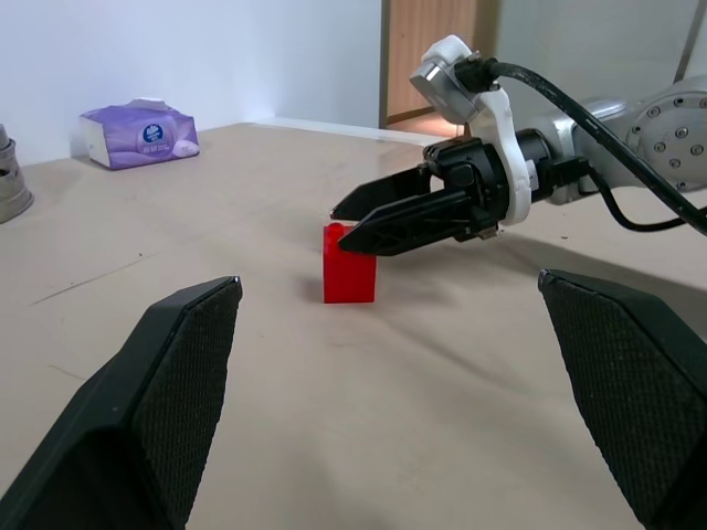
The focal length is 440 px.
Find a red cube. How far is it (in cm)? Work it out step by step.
Location: (347, 265)
Edges: (323, 263), (377, 263)
Size in pixels = 377 - 323 = 54 px
Real size ≈ 3.2 cm
Depth = focal length × real size / size in pixels = 440 × 3.2 / 54 = 26.1 cm
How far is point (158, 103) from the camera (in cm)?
61.0
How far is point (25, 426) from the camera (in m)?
0.183
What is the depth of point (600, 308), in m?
0.078
